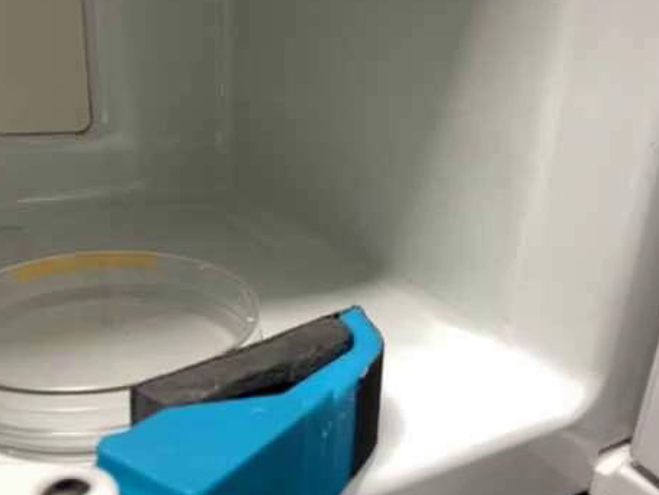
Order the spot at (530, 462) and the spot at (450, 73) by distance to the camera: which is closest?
the spot at (530, 462)
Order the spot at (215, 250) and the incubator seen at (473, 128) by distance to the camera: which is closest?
the incubator seen at (473, 128)
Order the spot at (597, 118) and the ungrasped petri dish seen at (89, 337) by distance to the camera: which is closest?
the spot at (597, 118)
